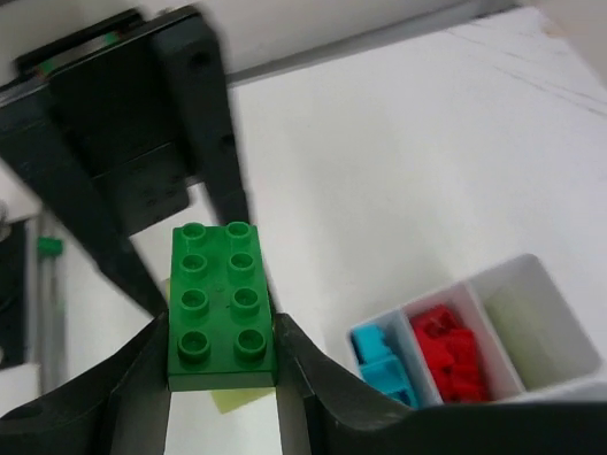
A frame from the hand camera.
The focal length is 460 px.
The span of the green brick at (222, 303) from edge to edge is 3.1 cm.
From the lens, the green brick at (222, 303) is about 14.3 cm away.
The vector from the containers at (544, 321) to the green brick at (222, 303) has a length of 30.6 cm.
